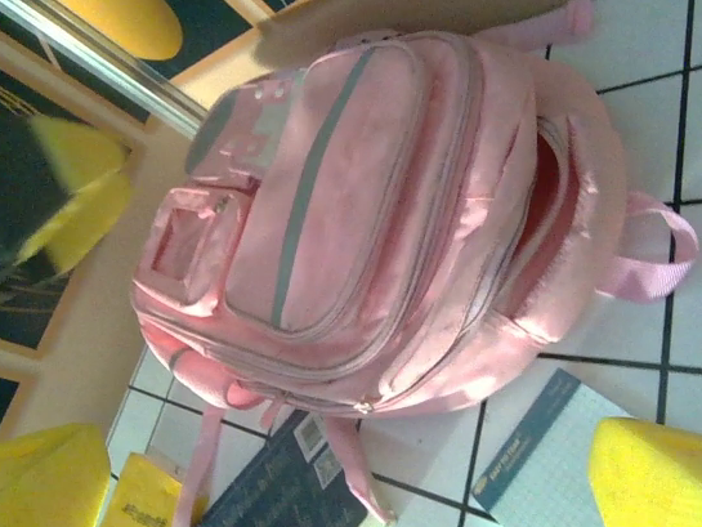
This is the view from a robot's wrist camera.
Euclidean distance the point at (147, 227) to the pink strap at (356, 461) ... 52.6cm
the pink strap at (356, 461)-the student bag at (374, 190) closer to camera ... the student bag
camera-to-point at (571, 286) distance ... 27.5cm
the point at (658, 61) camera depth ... 35.5cm
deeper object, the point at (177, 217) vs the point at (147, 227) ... the point at (147, 227)
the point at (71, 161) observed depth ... 20.3cm
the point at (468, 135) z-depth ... 30.4cm
